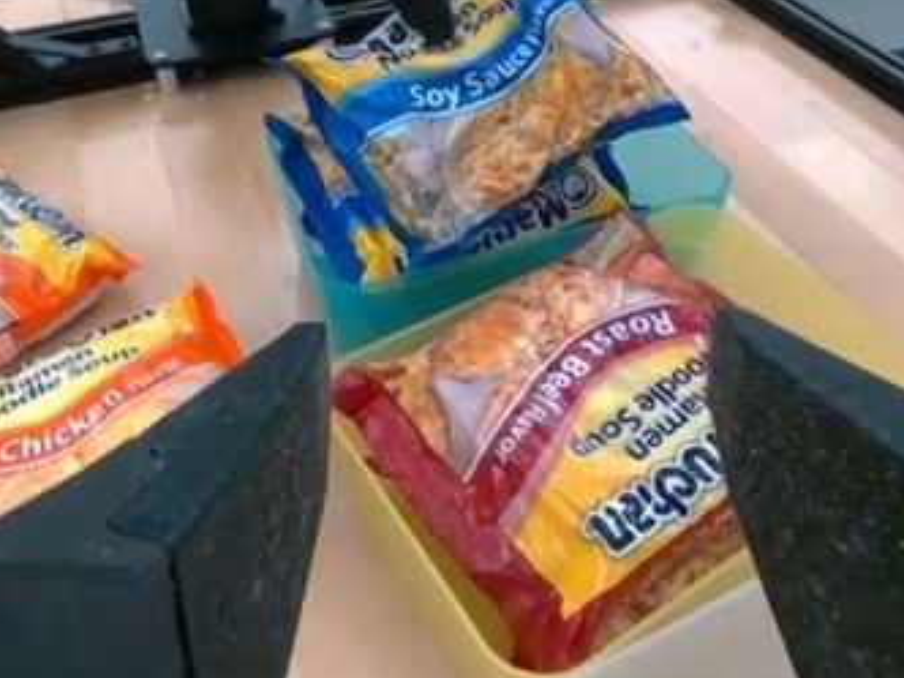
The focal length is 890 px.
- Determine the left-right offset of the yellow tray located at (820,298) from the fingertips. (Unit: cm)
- Right 13.8cm
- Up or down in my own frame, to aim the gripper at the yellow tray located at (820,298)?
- Down
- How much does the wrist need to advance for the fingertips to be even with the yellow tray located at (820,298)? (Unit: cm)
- 20.9cm
